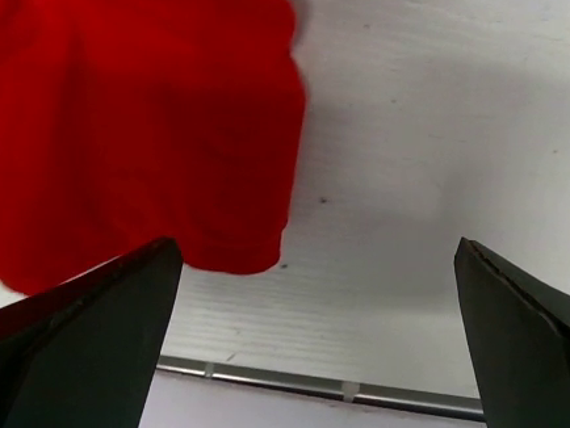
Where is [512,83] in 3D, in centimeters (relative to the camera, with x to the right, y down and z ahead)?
(6.2, -3.6, 13.4)

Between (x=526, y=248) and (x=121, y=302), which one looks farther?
(x=526, y=248)

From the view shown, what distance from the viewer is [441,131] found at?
5.78 inches

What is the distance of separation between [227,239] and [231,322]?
0.062 metres

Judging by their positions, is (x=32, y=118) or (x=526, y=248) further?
(x=526, y=248)

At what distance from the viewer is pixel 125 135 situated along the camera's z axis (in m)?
0.150

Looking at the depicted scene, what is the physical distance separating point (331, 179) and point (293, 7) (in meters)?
0.055

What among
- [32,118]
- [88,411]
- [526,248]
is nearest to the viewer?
[88,411]

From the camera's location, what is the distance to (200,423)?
26.4cm

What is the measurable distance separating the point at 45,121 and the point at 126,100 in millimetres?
23

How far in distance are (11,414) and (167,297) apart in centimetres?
6.6

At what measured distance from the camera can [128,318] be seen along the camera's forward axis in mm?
119

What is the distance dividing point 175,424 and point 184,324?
0.078 metres

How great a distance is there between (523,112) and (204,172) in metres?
0.094

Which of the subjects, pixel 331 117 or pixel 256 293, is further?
pixel 256 293

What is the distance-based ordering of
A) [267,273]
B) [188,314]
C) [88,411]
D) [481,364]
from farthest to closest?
[188,314]
[267,273]
[481,364]
[88,411]

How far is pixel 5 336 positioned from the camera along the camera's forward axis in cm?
8.2

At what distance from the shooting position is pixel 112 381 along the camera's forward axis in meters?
0.112

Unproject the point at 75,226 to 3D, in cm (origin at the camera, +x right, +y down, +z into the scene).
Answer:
(-6.3, 0.4, 16.3)

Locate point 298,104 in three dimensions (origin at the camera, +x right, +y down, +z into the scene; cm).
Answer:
(0.4, -3.0, 14.0)

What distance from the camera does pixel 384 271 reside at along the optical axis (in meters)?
0.186

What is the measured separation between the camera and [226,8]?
0.121 m

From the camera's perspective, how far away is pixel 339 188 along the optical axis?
165mm
